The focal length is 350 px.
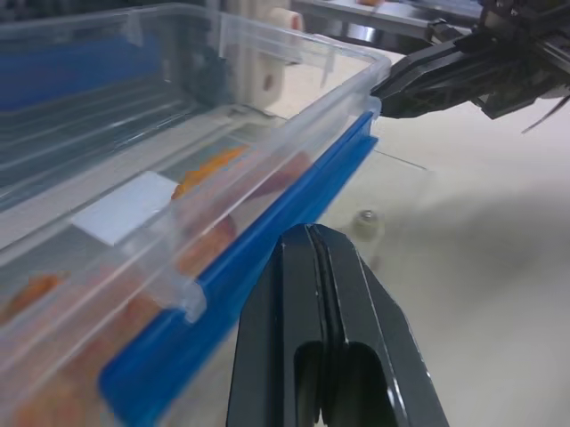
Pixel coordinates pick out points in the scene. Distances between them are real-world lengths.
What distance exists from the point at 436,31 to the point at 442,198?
12.1cm

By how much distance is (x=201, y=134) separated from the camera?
0.836ft

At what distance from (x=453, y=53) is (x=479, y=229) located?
122mm

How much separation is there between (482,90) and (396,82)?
4.2cm

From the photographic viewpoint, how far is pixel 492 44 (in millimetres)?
169

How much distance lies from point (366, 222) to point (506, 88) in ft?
0.327

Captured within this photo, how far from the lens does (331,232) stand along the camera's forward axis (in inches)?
3.36

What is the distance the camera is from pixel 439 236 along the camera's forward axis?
22.8cm

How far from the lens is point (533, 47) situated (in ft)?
0.528

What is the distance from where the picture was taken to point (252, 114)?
283 mm

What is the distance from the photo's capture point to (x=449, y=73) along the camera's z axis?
0.551 feet

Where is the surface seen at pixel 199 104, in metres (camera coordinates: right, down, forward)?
(-0.071, -0.091, 0.290)

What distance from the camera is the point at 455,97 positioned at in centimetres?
17.2

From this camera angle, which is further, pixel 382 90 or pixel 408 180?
pixel 408 180

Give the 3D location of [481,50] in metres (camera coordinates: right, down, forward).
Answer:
(0.096, -0.080, 0.169)

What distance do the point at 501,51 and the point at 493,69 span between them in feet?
0.034

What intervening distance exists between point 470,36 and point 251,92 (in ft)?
0.524

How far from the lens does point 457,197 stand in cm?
26.4

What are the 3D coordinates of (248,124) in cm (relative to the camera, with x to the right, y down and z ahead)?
(-2.8, -7.0, 27.1)
